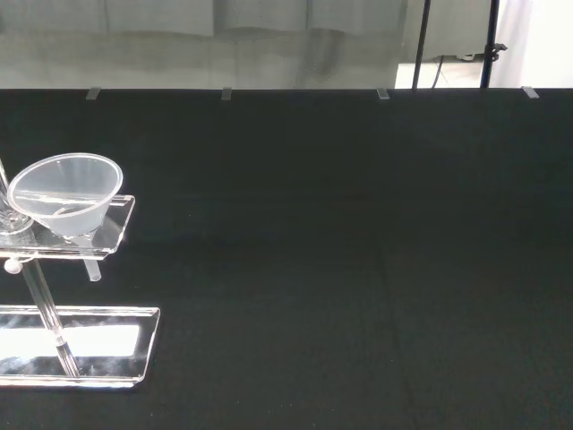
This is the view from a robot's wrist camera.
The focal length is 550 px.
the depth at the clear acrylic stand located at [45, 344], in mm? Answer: 593
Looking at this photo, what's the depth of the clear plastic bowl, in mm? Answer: 487
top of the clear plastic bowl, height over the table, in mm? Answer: 221
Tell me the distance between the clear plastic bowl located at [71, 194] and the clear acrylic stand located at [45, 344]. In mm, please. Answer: 201
